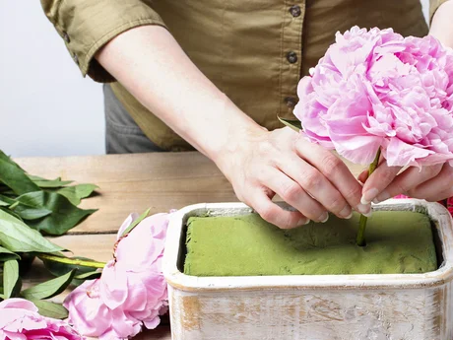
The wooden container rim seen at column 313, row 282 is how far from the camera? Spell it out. One thousand eighteen millimetres.
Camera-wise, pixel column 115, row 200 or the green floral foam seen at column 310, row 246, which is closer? The green floral foam seen at column 310, row 246.
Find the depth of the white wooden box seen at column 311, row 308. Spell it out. One thousand thirty-four millimetres.
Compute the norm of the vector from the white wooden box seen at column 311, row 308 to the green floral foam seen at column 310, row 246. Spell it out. Sixty-two millimetres.
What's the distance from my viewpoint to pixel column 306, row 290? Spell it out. One thousand twenty-two millimetres.
